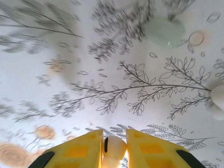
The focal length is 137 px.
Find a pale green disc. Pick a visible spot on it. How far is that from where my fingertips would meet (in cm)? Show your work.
Where the fingertips would meet: pixel (114, 135), depth ≈ 9.3 cm
Pale green disc: pixel (164, 32), depth ≈ 8.5 cm
Forward = object depth − fingertip depth = 8.5 − 9.3 = -0.8 cm
Right of the fingertips ≈ 3.1 cm
Down from the fingertips ≈ -6.8 cm
Total distance = √(forward² + right² + down²) = √((-0.8)² + 3.1² + (-6.8)²) = 7.5 cm
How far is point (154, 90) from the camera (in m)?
0.103
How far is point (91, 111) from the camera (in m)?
0.115
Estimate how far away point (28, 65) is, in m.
0.101
